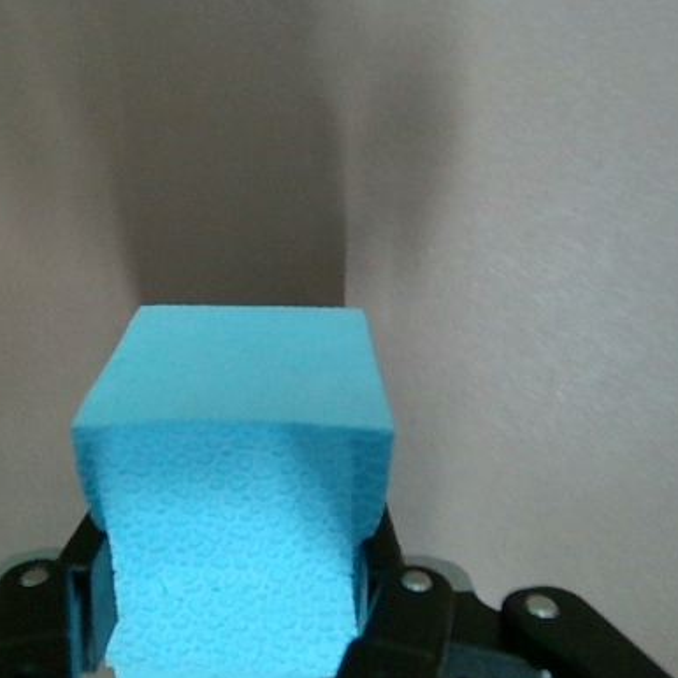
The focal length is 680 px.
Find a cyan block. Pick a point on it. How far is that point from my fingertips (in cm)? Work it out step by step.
Where the fingertips would meet: at (243, 542), depth ≈ 16.4 cm
Cyan block: at (236, 431), depth ≈ 12.2 cm
Forward = object depth - fingertip depth = 12.2 - 16.4 = -4.2 cm
Right of the fingertips ≈ 0.1 cm
Down from the fingertips ≈ -3.6 cm
Distance = √(forward² + right² + down²) = √((-4.2)² + 0.1² + (-3.6)²) = 5.5 cm
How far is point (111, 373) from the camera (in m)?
0.139
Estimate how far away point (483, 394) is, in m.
0.205
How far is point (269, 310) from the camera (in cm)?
16.8
